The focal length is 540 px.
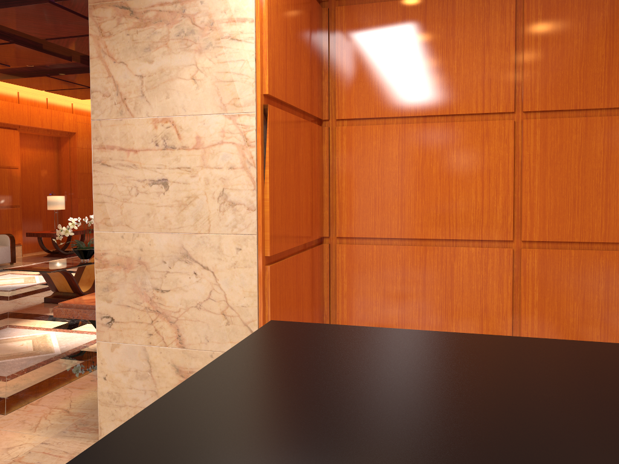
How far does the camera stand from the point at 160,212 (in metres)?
2.77

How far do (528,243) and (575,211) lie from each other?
33 cm

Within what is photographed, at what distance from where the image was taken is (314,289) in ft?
11.3

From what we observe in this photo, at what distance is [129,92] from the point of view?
2.78 metres

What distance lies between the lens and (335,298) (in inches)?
146

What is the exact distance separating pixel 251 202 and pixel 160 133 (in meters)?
0.61

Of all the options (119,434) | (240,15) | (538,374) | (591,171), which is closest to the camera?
(119,434)

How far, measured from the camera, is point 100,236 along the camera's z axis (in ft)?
9.42

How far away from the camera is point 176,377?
278cm

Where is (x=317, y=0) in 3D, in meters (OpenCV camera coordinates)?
(0.05, -1.41, 3.60)

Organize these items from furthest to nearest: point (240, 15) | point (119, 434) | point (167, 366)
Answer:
point (167, 366) > point (240, 15) > point (119, 434)

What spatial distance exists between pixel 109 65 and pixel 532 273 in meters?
2.75

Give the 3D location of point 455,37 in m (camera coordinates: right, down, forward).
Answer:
(0.92, -1.10, 3.39)

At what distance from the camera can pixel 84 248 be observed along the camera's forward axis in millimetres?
6918

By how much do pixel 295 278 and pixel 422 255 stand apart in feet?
3.06

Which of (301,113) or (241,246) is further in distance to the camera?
(301,113)

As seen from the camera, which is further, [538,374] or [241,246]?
[241,246]

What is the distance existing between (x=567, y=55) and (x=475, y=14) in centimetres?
61

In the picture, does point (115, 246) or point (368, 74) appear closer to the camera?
point (115, 246)

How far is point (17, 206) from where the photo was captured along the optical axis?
11.1m

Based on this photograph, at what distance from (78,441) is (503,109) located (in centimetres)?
319

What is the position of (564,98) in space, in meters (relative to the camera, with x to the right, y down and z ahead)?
(1.54, -0.68, 3.24)

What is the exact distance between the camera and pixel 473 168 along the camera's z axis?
3399mm
